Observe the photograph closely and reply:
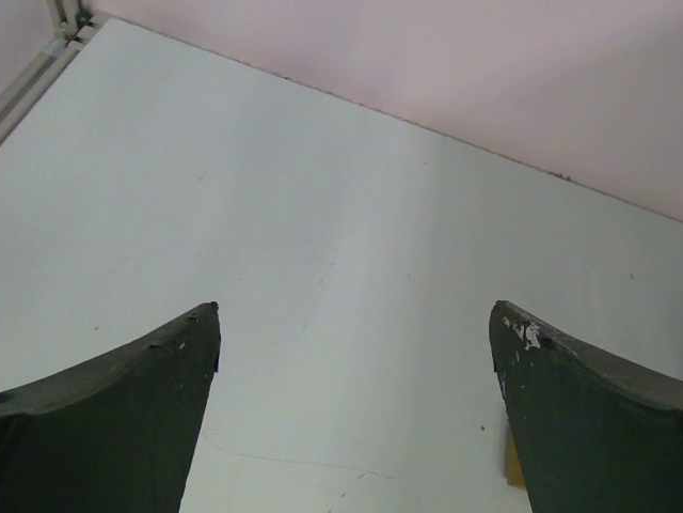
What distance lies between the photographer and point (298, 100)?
52.8cm

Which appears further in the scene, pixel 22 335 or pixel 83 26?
pixel 83 26

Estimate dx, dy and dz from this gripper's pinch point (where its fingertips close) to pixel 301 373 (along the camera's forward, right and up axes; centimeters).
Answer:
(22.6, -3.6, -7.6)

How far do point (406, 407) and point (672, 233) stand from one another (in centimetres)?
45.8

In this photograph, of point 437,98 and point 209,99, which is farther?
point 437,98

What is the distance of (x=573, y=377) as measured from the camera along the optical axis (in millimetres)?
90

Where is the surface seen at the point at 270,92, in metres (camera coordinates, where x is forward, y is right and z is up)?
(0.523, -0.080, 0.186)

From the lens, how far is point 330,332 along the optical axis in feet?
1.306

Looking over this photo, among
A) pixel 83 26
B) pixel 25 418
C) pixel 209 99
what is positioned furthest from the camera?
pixel 83 26

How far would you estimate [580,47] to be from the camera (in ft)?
1.488

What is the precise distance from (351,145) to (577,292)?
0.972ft

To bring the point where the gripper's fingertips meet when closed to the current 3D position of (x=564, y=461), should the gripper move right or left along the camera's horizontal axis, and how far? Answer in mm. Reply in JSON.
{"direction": "right", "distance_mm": 43}

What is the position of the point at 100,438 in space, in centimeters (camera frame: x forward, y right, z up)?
(8.2, -4.2, -3.2)

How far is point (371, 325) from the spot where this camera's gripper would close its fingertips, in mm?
266

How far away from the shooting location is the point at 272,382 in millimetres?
366

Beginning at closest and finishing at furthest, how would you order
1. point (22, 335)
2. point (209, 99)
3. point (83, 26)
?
point (22, 335) < point (209, 99) < point (83, 26)

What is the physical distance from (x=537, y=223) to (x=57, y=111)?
1.688 ft

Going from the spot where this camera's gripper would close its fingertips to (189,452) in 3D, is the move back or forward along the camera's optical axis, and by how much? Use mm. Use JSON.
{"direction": "back", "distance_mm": 25}

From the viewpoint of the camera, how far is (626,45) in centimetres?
44.2

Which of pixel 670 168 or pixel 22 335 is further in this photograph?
pixel 670 168

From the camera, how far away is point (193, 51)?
52.4 cm

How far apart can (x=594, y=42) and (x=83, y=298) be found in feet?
1.715

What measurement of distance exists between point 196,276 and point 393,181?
0.760ft

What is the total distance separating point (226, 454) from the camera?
0.333 metres

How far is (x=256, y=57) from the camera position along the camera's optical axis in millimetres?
538

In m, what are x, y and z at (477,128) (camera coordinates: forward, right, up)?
(0.557, 0.168, 0.157)

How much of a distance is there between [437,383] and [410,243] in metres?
0.142
